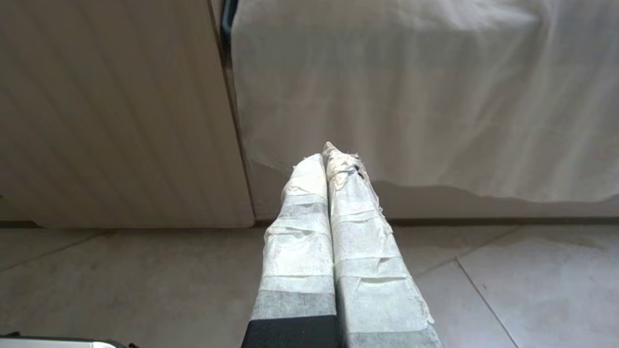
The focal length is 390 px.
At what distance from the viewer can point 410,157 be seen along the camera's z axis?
537 millimetres

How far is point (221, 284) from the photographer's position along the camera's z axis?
0.694 m

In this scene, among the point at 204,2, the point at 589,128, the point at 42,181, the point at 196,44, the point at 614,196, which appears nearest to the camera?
the point at 204,2

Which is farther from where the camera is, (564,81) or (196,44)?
(564,81)

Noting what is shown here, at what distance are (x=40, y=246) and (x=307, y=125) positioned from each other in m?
0.617

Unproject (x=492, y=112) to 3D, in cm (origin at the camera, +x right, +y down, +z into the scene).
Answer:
(21.6, -7.3, 47.0)

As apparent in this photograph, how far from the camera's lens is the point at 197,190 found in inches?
23.57

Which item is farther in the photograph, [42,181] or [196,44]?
[42,181]

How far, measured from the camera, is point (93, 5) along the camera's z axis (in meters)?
0.337

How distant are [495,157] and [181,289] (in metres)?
0.560

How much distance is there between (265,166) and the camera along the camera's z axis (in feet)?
1.838

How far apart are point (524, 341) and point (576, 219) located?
26.8cm

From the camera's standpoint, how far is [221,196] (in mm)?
617

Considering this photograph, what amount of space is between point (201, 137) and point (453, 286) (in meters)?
0.508

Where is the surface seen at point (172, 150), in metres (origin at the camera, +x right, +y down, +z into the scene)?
(-0.186, -0.031, 0.515)

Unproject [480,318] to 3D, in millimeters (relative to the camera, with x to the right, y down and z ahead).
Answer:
(291, 248, 665)

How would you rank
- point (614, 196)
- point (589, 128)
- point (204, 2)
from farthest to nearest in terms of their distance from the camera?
point (614, 196)
point (589, 128)
point (204, 2)

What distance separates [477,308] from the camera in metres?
0.674

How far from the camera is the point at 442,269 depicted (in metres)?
0.713

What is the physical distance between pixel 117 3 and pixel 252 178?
310mm

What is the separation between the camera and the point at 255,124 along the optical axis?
0.481 meters

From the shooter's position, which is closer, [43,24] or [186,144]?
[43,24]

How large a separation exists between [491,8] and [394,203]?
13.79 inches
